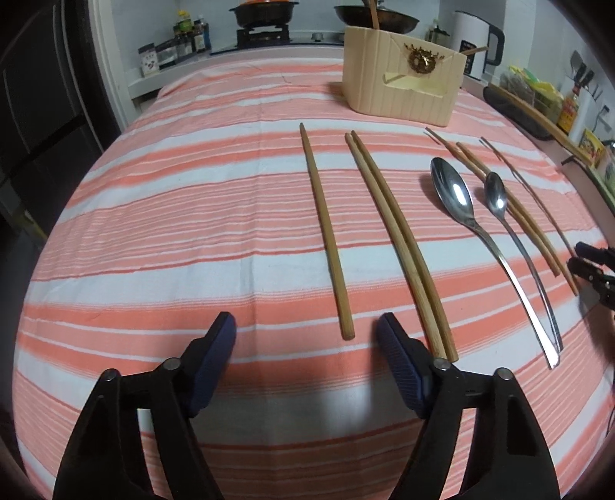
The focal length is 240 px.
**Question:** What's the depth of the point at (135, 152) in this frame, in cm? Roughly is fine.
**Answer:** About 23 centimetres.

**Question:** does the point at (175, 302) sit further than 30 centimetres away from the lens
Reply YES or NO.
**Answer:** NO.

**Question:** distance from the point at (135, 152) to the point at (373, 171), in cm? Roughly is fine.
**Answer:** About 29 centimetres.

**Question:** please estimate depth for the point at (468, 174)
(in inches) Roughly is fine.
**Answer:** About 8 inches.

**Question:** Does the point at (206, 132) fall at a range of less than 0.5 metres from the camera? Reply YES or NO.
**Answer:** YES.

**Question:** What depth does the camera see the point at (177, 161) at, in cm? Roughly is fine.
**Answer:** About 21 centimetres.

